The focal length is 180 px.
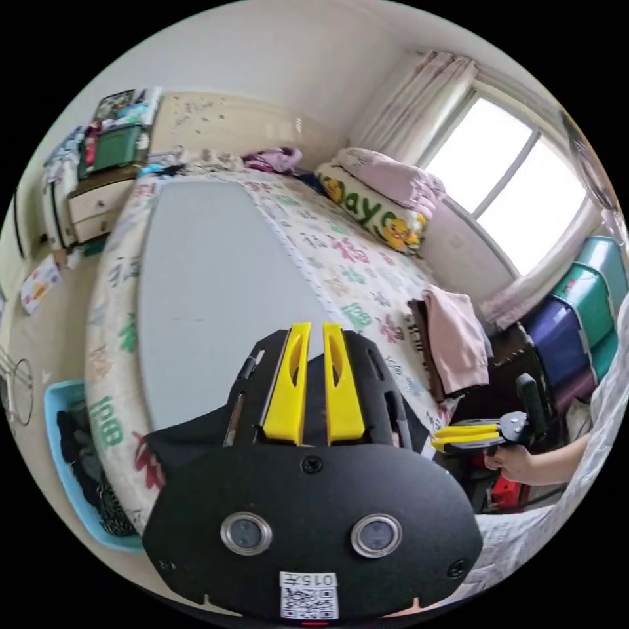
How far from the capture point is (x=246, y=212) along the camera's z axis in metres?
0.647

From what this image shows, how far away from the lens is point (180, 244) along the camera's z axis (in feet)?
1.348

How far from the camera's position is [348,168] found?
1079 millimetres

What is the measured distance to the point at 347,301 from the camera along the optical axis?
573 mm

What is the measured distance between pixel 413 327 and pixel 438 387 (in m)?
0.237

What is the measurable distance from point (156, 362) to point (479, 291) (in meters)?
1.831

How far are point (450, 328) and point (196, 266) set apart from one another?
30.79 inches

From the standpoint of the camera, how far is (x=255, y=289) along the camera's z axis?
437 millimetres

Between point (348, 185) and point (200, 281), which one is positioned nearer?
point (200, 281)

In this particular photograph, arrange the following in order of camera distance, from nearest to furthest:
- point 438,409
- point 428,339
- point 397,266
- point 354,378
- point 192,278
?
1. point 354,378
2. point 192,278
3. point 438,409
4. point 428,339
5. point 397,266

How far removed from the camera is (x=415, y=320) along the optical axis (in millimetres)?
633

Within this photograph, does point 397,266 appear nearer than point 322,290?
No

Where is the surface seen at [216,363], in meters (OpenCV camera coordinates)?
(-0.182, 0.076, 0.296)

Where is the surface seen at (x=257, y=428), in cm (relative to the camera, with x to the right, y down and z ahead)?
(-2.3, 4.1, 6.1)

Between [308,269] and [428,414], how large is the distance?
0.593 m

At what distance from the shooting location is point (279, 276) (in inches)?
19.64

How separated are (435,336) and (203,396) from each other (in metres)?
0.661

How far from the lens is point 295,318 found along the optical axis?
0.436 m

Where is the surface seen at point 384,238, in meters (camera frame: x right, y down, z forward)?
(0.441, -0.543, 1.102)

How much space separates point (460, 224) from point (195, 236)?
173.9 cm

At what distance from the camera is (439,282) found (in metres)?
1.294

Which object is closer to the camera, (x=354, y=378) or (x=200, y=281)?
(x=354, y=378)

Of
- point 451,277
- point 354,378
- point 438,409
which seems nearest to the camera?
point 354,378
